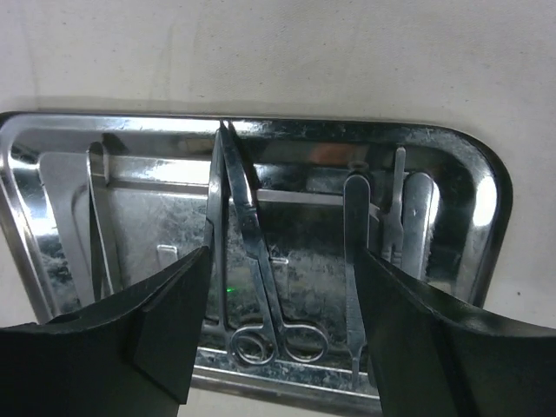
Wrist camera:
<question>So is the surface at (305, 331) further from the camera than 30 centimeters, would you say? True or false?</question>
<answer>false</answer>
